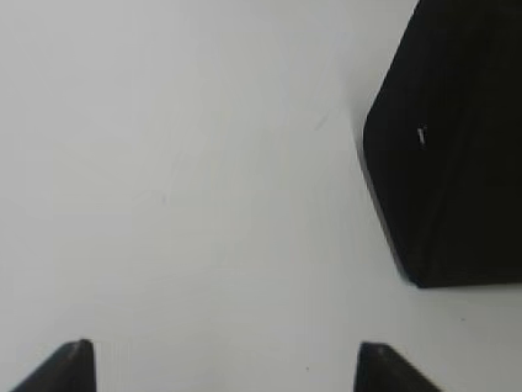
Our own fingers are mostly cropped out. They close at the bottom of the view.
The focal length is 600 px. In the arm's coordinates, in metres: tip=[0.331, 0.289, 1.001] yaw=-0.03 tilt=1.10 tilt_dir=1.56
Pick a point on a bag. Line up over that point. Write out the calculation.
Bag: pixel (481, 133)
Where the gripper would land: below the picture
Error right in the picture ≈ 0.136 m
Error up in the picture ≈ 0.195 m
Picture right, in the arm's axes = (cos(yaw), sin(yaw)) = (cos(-0.03), sin(-0.03)) = (1.000, -0.030)
Picture up, in the arm's axes = (-sin(yaw), cos(yaw)) = (0.030, 1.000)
Move = error right × picture right + error up × picture up = 0.136 × (1.000, -0.030) + 0.195 × (0.030, 1.000) = (0.142, 0.191) m
Goal = tip + move = (0.331, 0.289) + (0.142, 0.191) = (0.473, 0.480) m
Length of the move = √(0.142² + 0.191²) = 0.238 m
Lined up already (within 0.02 m)? 0.238 ≥ 0.02, so no
